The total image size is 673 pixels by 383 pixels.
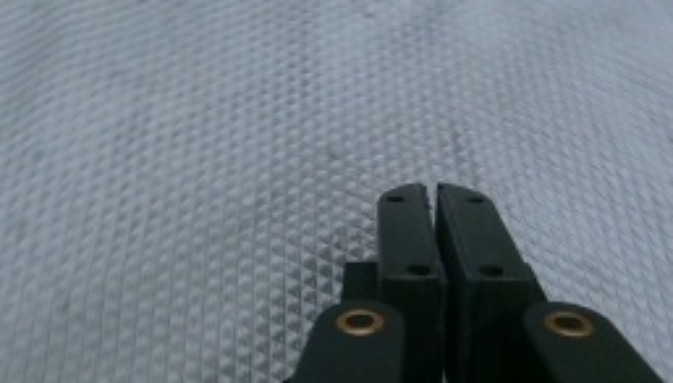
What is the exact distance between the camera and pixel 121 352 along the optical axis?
0.419ft

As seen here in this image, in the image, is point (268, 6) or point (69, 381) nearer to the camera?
point (69, 381)

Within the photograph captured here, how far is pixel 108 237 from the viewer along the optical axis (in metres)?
0.142

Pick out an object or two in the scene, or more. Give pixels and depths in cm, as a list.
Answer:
- woven cloth [145,121]: 15.7 cm

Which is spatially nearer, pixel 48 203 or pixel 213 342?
pixel 213 342

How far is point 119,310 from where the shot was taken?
0.135 m

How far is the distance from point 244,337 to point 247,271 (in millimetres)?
16

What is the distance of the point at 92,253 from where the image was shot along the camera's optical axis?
14.0cm

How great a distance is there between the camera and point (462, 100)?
16.8cm

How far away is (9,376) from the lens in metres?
0.127

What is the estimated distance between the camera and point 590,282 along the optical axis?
0.140m

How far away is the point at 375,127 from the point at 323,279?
53mm

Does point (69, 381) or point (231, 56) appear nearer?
point (69, 381)

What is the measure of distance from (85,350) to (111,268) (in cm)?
1.9

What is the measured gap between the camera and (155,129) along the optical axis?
15.6cm

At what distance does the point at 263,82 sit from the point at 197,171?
1.31 inches

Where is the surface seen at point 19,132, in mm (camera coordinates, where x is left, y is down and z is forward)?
(82, -15, 153)

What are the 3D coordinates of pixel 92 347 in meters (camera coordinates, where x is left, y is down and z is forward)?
(0.054, 0.035, 0.131)
